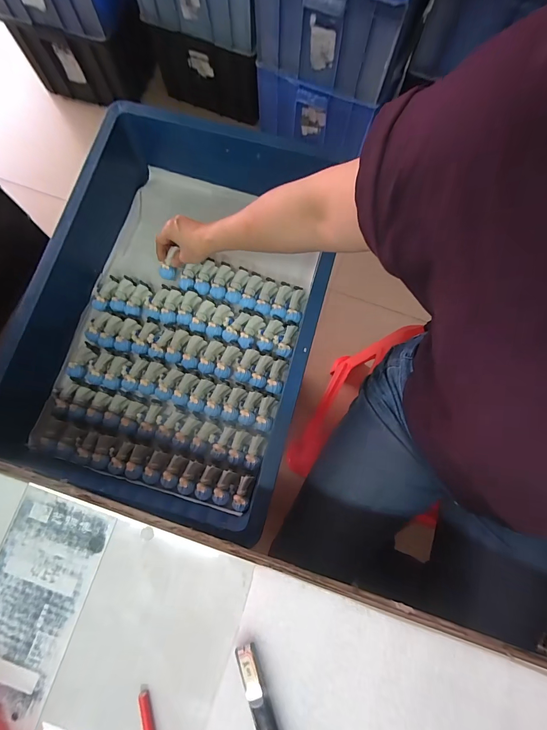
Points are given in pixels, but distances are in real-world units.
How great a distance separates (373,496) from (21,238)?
1.279 m

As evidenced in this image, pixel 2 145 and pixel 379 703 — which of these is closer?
pixel 379 703

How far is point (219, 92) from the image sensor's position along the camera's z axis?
50.14 inches

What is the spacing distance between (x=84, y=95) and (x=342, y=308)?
4.270 feet

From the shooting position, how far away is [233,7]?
1017 mm

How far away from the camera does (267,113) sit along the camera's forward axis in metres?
1.264

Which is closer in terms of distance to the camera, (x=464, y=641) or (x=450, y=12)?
(x=464, y=641)

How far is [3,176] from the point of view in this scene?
1333 millimetres

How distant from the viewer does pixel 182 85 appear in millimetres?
1292

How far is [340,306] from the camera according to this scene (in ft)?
4.009

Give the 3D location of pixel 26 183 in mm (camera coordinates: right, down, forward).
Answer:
(-1006, -720, 1363)

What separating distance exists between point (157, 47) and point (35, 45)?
426 millimetres

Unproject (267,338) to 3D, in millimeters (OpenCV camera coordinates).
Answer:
(-10, -37, 546)

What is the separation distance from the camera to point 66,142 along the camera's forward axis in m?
1.366

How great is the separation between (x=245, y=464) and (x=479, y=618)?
43.7 cm

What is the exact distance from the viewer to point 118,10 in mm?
1102

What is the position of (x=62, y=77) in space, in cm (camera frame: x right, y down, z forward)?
(-79.3, -105.4, 129.2)

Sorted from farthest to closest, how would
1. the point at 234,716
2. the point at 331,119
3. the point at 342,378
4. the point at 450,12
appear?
the point at 331,119 → the point at 450,12 → the point at 342,378 → the point at 234,716

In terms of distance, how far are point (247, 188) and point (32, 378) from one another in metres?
0.504

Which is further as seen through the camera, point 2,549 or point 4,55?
point 4,55

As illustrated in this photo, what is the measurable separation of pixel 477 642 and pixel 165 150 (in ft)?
2.522

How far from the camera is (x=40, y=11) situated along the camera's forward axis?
1091 millimetres

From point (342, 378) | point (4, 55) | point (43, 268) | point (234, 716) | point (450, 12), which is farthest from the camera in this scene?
point (4, 55)
